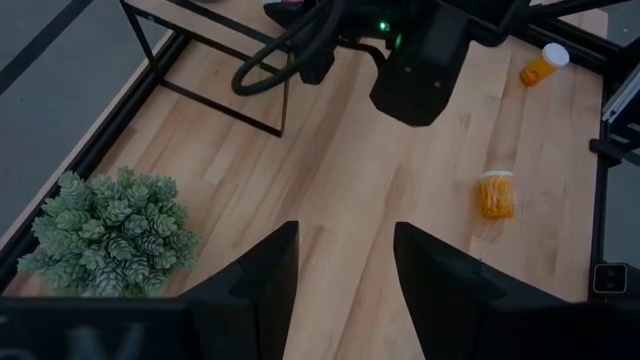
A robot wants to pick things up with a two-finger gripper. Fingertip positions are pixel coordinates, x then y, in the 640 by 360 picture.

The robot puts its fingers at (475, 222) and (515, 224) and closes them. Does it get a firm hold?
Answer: No

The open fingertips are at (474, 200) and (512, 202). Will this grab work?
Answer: Yes

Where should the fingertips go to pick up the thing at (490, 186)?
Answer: [[469, 179], [517, 210]]

